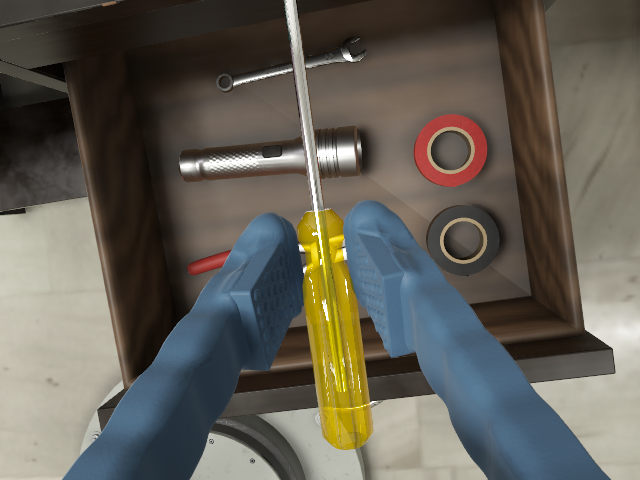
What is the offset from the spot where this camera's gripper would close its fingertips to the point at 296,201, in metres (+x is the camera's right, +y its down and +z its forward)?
(-0.024, -0.040, 0.348)

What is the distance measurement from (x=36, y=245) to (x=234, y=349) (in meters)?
1.061

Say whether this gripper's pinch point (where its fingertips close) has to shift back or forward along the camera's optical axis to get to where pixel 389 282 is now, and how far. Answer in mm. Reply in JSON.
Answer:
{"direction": "back", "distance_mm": 41}

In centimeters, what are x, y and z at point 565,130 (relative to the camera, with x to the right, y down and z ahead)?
(41.5, -18.5, 94.4)

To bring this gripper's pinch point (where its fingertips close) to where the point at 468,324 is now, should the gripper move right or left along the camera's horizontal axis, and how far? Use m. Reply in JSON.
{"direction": "right", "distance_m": 0.029}

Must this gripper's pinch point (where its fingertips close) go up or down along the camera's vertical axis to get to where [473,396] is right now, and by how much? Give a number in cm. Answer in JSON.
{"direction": "down", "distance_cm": 2.4}

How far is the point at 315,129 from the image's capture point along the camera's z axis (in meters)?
0.517

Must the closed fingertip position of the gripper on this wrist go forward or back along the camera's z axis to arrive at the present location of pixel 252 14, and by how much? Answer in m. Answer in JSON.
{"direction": "forward", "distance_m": 0.175}

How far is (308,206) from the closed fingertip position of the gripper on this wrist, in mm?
350

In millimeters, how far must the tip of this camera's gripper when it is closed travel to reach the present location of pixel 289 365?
268

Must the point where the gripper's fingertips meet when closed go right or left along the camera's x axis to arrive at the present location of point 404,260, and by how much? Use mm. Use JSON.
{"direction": "right", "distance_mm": 20}

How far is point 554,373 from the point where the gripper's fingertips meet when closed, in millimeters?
265

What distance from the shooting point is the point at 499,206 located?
0.506 meters

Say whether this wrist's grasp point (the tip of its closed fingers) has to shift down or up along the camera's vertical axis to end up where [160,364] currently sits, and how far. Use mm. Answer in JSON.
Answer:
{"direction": "down", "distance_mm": 23}

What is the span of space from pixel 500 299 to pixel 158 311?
12.35 inches

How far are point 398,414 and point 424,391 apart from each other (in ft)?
2.211

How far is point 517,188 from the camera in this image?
0.502 m

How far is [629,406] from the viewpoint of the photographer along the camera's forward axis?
3.196 ft

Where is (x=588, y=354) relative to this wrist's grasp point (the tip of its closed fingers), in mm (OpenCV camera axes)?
(177, 72, 194)

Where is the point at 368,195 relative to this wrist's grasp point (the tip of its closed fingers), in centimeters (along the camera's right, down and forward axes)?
(4.3, -4.5, 34.1)
